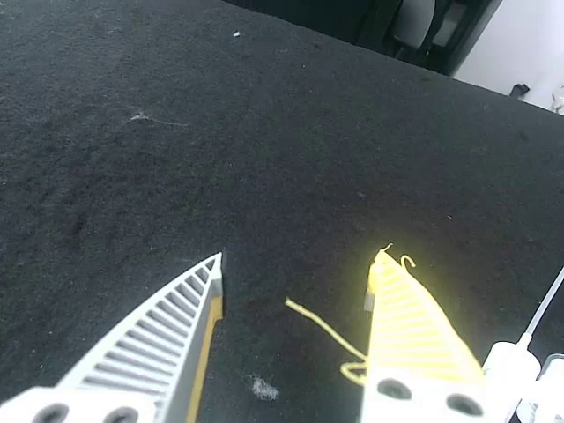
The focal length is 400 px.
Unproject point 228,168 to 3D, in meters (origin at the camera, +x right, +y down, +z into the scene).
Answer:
(-0.028, -0.025, 0.268)

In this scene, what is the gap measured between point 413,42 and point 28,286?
2.435ft

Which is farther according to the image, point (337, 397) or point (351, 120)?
point (351, 120)

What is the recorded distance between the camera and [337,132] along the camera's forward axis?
31.4 cm

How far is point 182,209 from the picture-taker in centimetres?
24.1

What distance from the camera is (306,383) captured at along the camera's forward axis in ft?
0.62

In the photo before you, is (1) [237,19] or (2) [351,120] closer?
(2) [351,120]

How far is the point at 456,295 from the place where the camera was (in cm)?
23.6

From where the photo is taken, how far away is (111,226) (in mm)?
224

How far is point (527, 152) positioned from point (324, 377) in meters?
0.28

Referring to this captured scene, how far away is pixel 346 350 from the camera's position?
20.4 centimetres

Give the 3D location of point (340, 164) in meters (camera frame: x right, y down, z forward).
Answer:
(0.050, -0.030, 0.291)

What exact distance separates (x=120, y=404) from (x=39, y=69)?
0.30 meters

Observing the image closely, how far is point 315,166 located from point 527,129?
223 mm

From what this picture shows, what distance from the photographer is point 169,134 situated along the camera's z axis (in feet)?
0.91

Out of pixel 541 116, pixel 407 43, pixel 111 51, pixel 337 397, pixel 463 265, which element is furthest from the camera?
pixel 407 43

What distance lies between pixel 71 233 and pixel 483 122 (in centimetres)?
34.1

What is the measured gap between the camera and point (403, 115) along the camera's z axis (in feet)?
1.13

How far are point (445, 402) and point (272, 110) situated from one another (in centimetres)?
26.8

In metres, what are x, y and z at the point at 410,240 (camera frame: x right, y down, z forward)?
(0.089, 0.022, 0.258)

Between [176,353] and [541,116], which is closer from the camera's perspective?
[176,353]

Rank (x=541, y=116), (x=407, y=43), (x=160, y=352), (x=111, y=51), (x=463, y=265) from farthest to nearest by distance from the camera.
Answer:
(x=407, y=43)
(x=541, y=116)
(x=111, y=51)
(x=463, y=265)
(x=160, y=352)

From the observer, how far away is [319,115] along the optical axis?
1.062ft
